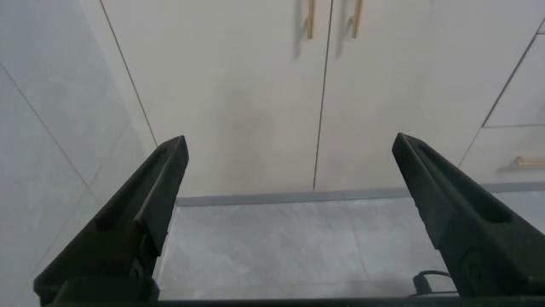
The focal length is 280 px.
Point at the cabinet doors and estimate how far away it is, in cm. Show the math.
Position in the image: (247, 85)
Opposite edges: (140, 98), (320, 98)
Span in pixels = 320 - 140 = 180 px
Physical span: about 38.8 cm
Depth = focal length * physical span / span in pixels = 280 * 38.8 / 180 = 60.4 cm
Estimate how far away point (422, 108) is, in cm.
64.5
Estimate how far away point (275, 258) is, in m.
0.784
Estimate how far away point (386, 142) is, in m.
0.709
